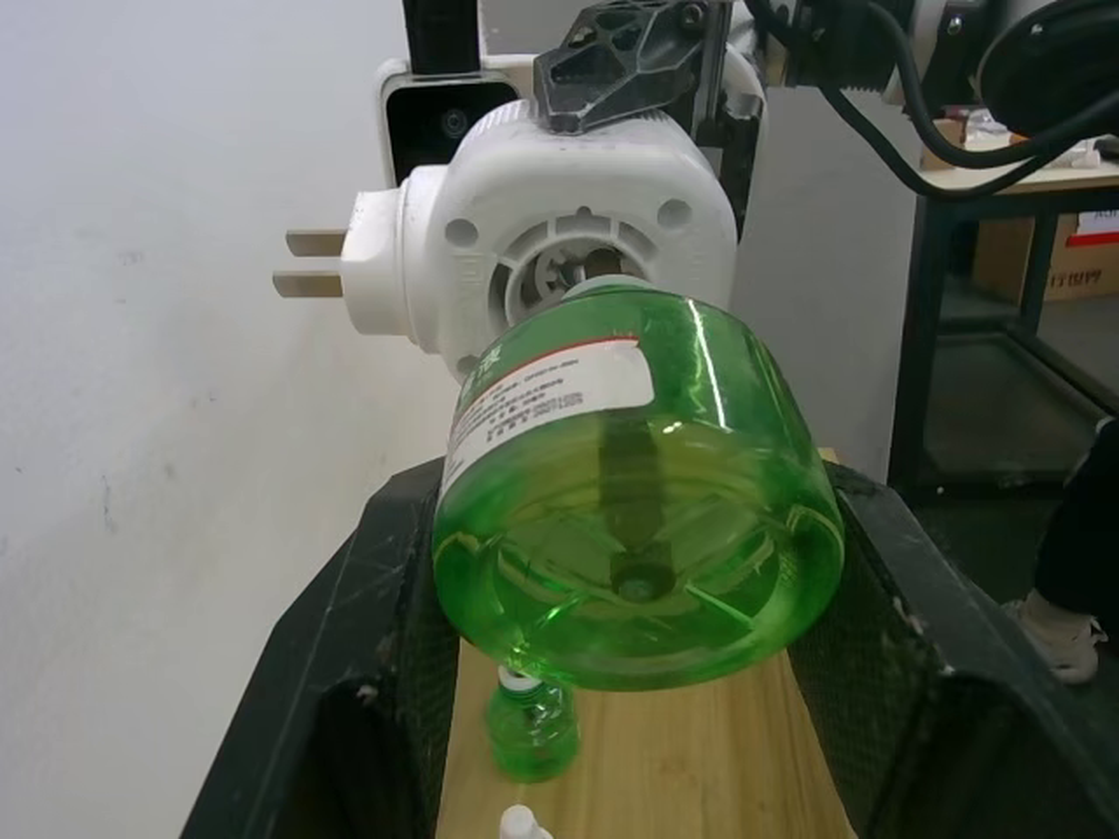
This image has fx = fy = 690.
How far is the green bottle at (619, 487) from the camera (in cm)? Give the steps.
Real size ≈ 3.7 cm
Edges: (443, 487), (829, 487)
Size in pixels = 829 - 443 = 386 px
Depth = focal length · real size / size in pixels = 690 · 3.7 / 386 = 6.6 cm
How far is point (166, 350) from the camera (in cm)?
24.6
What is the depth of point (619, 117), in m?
0.118
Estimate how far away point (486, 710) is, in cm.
34.4
